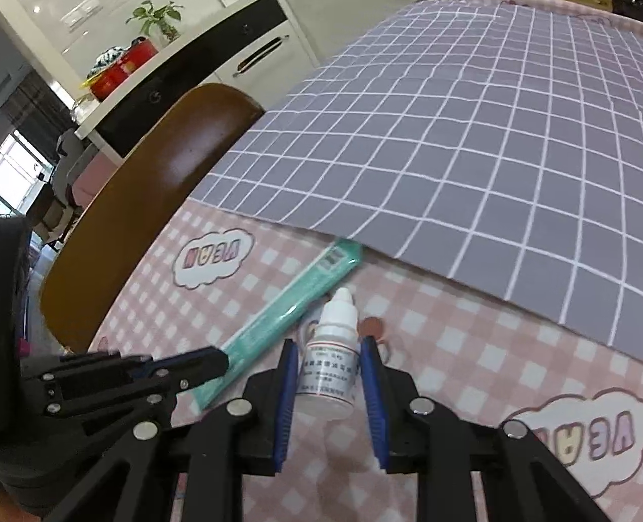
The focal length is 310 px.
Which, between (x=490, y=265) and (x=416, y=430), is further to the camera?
(x=490, y=265)

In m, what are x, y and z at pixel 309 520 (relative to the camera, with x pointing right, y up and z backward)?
(-0.007, -0.136, -0.121)

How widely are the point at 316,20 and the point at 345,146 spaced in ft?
3.758

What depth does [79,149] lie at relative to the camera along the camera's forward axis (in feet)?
12.133

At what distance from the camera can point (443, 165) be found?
0.689 feet

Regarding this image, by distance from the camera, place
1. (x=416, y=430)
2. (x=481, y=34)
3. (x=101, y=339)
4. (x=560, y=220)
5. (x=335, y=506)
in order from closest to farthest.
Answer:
(x=416, y=430), (x=335, y=506), (x=560, y=220), (x=101, y=339), (x=481, y=34)

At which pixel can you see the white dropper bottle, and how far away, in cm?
(329, 361), 11.1 cm

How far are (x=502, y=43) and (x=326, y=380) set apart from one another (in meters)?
0.438

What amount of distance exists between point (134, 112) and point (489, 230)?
101.4 cm

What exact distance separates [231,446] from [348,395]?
54 millimetres

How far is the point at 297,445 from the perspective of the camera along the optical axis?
149mm

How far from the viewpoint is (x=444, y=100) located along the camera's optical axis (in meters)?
0.251

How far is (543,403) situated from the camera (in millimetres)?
108

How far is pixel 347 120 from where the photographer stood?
0.289m

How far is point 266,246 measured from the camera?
23.9 centimetres

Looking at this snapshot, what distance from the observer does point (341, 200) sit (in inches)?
9.12

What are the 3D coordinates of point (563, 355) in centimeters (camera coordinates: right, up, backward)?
(12.0, -4.6, -11.5)

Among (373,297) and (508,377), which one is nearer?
(508,377)
